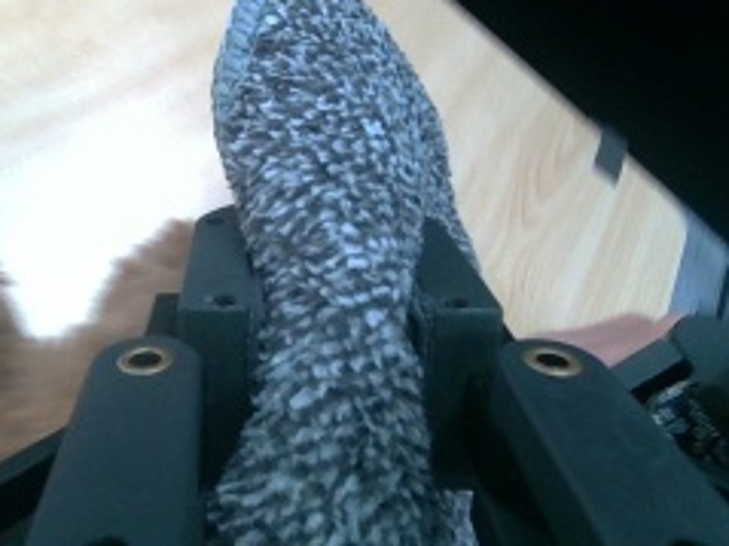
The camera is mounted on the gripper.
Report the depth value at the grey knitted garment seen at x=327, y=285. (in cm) 8.7 centimeters
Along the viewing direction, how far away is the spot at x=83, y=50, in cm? 29.8 centimeters
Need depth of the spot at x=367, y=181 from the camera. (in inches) 3.8 inches
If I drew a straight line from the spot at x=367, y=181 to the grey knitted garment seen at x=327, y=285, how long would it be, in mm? 18 millimeters
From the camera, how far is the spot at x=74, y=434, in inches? 2.4 inches
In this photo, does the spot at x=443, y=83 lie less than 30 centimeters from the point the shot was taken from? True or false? False
